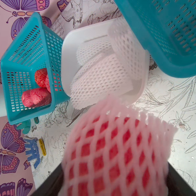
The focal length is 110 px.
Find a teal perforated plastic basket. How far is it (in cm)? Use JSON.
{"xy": [8, 71], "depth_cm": 47.6}
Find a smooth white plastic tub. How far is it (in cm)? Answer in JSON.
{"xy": [65, 59], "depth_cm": 31.6}
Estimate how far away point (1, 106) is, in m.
0.473
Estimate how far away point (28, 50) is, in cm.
42.2
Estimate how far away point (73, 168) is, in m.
0.064
